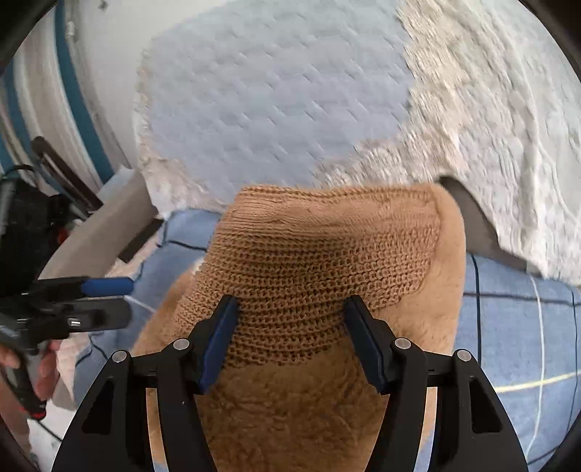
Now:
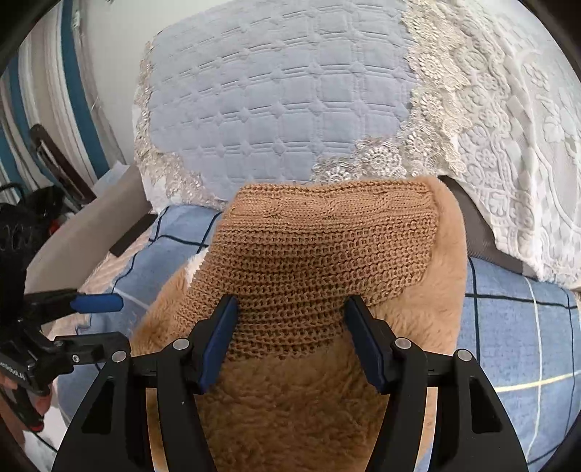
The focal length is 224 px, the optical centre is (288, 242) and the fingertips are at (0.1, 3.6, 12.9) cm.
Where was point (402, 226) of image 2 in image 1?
[403, 234]
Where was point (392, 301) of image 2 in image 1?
[390, 308]
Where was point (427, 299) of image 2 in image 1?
[424, 307]
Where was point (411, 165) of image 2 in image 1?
[411, 166]
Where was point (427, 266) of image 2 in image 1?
[426, 275]
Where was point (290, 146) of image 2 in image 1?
[289, 151]
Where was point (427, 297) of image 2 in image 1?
[424, 305]
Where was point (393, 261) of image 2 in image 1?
[393, 268]
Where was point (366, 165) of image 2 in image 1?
[366, 167]
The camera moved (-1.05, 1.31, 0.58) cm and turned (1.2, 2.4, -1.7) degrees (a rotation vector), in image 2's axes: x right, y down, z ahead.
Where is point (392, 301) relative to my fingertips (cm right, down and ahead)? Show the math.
In image 1: (390, 308)
Lens distortion: too large to triangulate
Depth: about 11.8 cm
Right of the camera: about 6.1 cm
Down from the camera: about 3.5 cm
From the fingertips = (right, down, depth) - fingertips = (6.1, 3.5, 11.8) - (0.1, 3.6, 12.9) = (6.0, -0.1, -1.1) cm
Would the fingertips close on that exact spot? no
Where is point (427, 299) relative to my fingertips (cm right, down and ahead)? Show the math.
In image 1: (424, 307)
Lens distortion: too large to triangulate
Depth: about 11.3 cm
Right of the camera: about 8.4 cm
Down from the camera: about 3.4 cm
From the fingertips = (right, down, depth) - fingertips = (8.4, 3.4, 11.3) - (0.1, 3.6, 12.9) = (8.3, -0.2, -1.6) cm
Would the fingertips close on that exact spot? no
